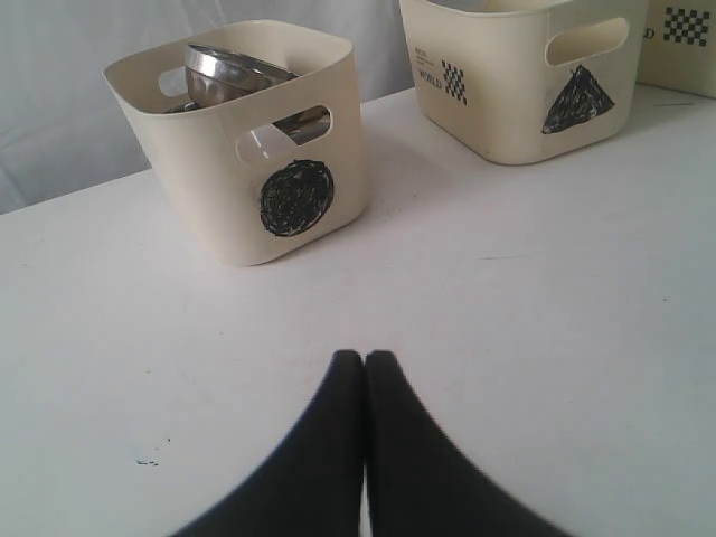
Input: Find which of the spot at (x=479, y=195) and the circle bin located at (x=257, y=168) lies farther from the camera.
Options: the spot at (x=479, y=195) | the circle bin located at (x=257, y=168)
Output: the spot at (x=479, y=195)
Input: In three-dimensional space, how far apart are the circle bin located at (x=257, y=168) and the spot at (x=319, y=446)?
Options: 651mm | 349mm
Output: 349mm
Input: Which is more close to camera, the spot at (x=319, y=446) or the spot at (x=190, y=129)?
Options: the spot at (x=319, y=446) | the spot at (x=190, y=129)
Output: the spot at (x=319, y=446)
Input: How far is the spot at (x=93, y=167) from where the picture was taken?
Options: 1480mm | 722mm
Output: 722mm
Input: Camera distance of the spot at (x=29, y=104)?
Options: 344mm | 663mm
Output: 663mm
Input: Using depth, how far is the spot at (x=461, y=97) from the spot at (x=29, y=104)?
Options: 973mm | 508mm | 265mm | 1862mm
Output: 508mm
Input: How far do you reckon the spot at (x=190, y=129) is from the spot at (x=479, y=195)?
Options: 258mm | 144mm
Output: 258mm
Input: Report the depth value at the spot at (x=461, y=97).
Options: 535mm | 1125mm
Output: 535mm
